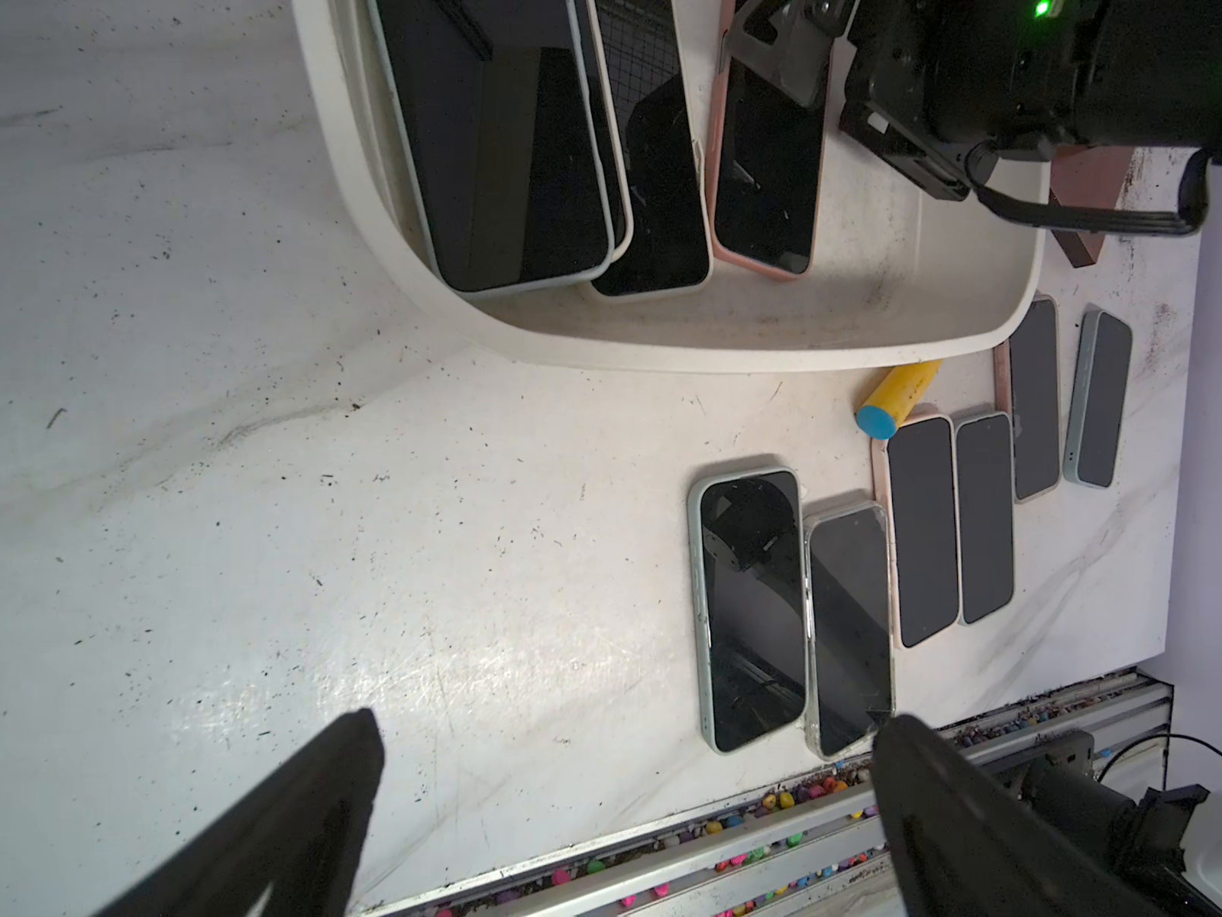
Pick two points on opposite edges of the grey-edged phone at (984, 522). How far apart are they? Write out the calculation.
Physical span ≈ 14.9 cm
Opposite edges: (983, 417), (986, 615)
Span in pixels = √((986 − 983)² + (615 − 417)²) = 198 px
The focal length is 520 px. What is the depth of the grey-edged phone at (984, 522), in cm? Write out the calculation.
Distance from the camera = focal length × physical span ÷ span in pixels = 520 × 14.9 ÷ 198 = 39.1 cm
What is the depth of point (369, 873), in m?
0.222
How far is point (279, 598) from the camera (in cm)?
20.2
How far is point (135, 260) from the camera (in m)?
0.178
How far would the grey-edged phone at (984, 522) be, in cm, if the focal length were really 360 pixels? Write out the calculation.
Distance from the camera = focal length × physical span ÷ span in pixels = 360 × 14.9 ÷ 198 = 27.1 cm
